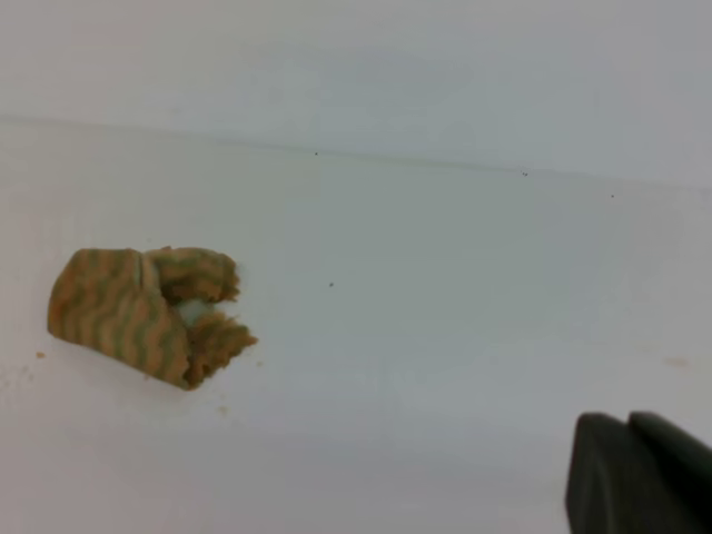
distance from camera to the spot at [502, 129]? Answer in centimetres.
50cm or so.
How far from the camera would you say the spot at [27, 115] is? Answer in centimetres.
Close to 49cm.
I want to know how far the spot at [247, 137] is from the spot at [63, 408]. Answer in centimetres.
About 25cm apart.
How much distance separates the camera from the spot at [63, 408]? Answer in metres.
Maybe 0.32m.
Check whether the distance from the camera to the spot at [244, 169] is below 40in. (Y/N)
Y
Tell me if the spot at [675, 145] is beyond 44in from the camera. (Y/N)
N
